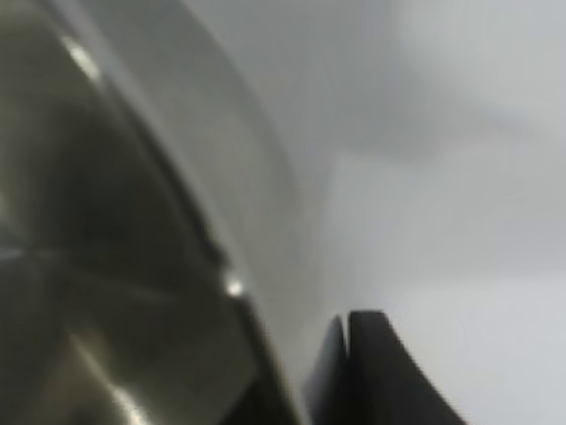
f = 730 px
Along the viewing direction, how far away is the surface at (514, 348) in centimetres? 18.5 centimetres
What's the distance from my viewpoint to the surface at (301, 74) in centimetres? 19.8 centimetres
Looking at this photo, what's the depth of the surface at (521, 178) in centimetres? 17.8 centimetres
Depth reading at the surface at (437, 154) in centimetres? 18.6 centimetres
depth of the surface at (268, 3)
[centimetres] 19.9 centimetres
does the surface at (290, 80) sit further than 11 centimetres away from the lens yes
